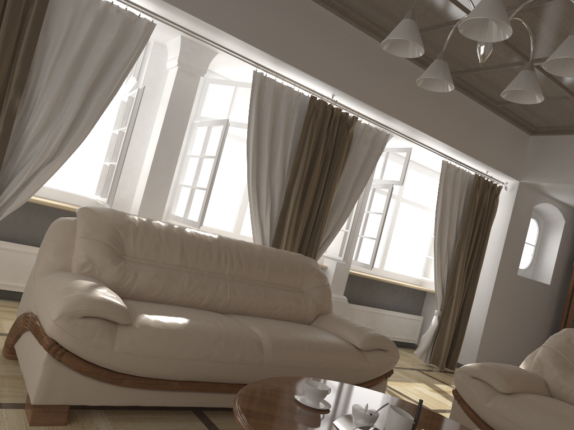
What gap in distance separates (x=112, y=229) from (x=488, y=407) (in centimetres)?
235

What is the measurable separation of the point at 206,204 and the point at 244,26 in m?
1.39

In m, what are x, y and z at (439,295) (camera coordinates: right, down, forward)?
(1.69, 0.89, 5.51)

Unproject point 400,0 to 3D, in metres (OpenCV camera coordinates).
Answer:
(0.84, -1.59, 3.68)

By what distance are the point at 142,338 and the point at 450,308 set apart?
4097mm

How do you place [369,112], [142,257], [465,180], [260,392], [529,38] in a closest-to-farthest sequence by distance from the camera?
[260,392]
[142,257]
[529,38]
[369,112]
[465,180]

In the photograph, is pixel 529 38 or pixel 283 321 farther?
pixel 529 38

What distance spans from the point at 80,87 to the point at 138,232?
1120 millimetres

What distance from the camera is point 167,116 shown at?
393cm

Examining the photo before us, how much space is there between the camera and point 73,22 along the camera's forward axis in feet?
10.4

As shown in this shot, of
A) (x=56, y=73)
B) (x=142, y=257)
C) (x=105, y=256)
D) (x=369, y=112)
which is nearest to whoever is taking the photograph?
(x=105, y=256)

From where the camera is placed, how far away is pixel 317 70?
4033mm

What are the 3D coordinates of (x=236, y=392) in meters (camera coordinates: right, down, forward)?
(-0.26, 0.91, 2.54)

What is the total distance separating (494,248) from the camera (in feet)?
19.2

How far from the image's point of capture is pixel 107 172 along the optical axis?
12.6 ft

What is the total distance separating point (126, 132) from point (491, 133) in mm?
3848

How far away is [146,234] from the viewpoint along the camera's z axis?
285cm

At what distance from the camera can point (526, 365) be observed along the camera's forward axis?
3.39m

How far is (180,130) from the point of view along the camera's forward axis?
13.1 ft

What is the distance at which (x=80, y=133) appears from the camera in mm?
3259

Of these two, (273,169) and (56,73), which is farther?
(273,169)

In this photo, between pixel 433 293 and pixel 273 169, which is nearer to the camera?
pixel 273 169

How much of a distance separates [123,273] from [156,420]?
30.2 inches
